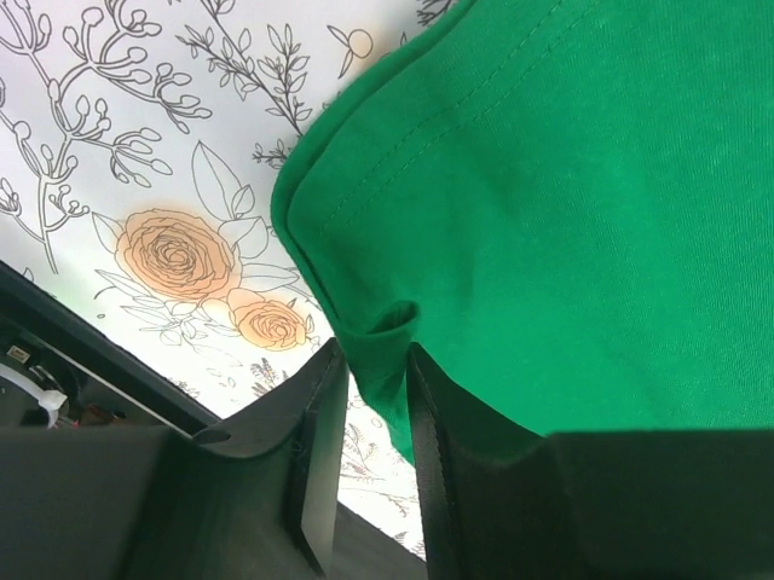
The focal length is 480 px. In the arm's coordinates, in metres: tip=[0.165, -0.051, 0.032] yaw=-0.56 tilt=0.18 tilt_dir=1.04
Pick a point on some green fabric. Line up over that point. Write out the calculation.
Green fabric: pixel (543, 218)
Where the gripper would land: (373, 351)
Gap right in the image ~ 0.052 m
Gap up in the image ~ 0.035 m
Image right, in the arm's axes = (cos(yaw), sin(yaw)) = (cos(-0.56), sin(-0.56)) = (0.847, -0.531)
Image up, in the arm's axes = (-sin(yaw), cos(yaw)) = (0.531, 0.847)
Move = gap right * image right + gap up * image up = 0.052 * (0.847, -0.531) + 0.035 * (0.531, 0.847) = (0.063, 0.002) m
New position = tip + move = (0.165, -0.051) + (0.063, 0.002) = (0.228, -0.049) m
Length of the move = sqrt(0.063**2 + 0.002**2) = 0.063 m
Lined up before moving (within 0.02 m)? 0.063 >= 0.02, so no
